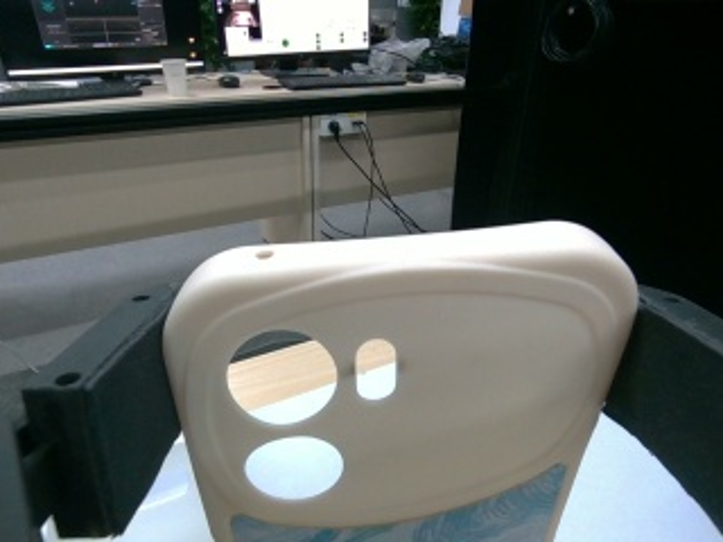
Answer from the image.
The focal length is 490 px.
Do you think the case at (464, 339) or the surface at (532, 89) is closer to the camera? Of the two, the case at (464, 339) and the surface at (532, 89), the one nearest the camera is the case at (464, 339).
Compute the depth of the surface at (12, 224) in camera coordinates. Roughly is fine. Looking through the camera, the surface at (12, 224) is about 1.4 meters away.
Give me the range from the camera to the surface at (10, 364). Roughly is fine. The z-distance from the camera to the surface at (10, 364) is 1.5 meters.
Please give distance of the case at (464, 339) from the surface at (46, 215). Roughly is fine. The actual distance between the case at (464, 339) and the surface at (46, 215) is close to 1.6 meters.
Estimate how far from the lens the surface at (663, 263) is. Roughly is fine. The camera is separated from the surface at (663, 263) by 1.1 meters.
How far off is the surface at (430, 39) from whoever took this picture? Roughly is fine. The range from the camera to the surface at (430, 39) is 2.1 meters.
